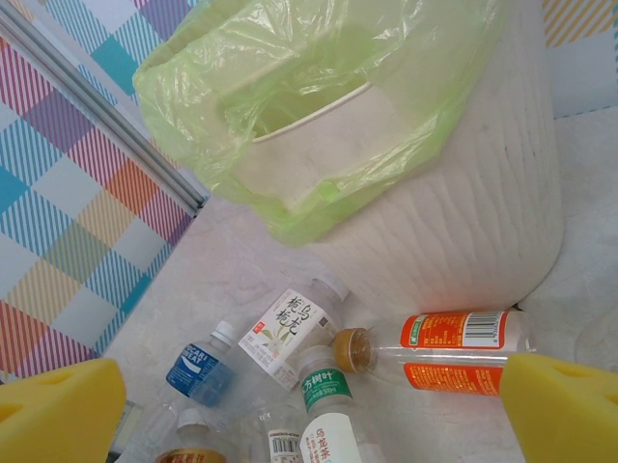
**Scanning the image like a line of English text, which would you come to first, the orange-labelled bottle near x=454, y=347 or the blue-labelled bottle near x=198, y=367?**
the blue-labelled bottle

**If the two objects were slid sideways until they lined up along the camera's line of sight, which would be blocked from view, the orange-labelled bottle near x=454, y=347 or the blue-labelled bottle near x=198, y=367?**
the blue-labelled bottle

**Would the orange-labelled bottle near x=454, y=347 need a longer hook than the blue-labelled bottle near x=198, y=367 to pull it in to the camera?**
no

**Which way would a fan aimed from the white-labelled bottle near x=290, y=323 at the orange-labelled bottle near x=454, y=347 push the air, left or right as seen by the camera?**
right

